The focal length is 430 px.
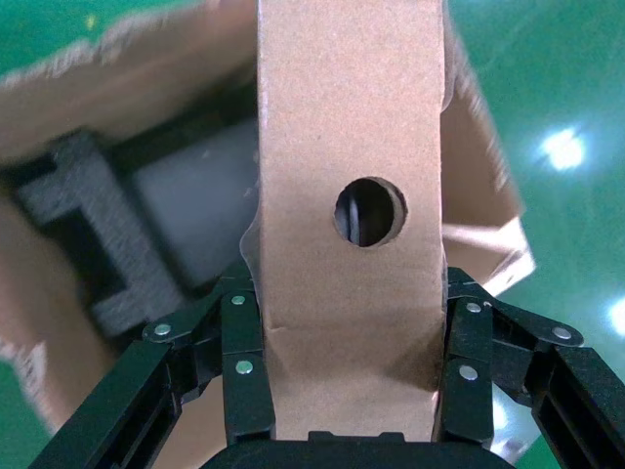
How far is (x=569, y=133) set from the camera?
2.104ft

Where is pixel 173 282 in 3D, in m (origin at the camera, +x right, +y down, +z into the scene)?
(-0.150, 0.052, 0.458)

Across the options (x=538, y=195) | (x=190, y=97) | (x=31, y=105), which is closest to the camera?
(x=31, y=105)

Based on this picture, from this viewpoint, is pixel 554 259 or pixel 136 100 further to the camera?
pixel 554 259

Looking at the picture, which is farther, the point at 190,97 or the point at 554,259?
the point at 554,259

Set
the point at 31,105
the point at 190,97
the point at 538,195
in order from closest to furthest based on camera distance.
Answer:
the point at 31,105, the point at 190,97, the point at 538,195

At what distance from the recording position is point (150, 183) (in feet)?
1.679

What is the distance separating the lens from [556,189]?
64.9cm

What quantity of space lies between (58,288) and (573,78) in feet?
2.387

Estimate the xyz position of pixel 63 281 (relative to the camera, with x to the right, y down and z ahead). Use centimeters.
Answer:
(-24.9, 4.8, 42.3)

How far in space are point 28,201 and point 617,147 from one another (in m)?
0.803

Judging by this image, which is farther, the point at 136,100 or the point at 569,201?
the point at 569,201

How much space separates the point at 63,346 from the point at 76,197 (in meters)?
0.148

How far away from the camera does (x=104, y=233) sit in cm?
43.0

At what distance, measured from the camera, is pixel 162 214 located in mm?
519

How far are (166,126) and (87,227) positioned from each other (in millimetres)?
150

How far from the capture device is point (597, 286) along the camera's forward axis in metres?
0.694

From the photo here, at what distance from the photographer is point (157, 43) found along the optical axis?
315 mm

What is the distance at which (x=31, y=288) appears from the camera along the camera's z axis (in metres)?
0.359

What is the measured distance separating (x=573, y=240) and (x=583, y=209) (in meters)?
0.051

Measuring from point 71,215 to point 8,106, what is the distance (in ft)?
0.503

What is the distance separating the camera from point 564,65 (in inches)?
24.57

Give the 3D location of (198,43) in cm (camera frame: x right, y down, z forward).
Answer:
(-9.3, -15.6, 34.7)
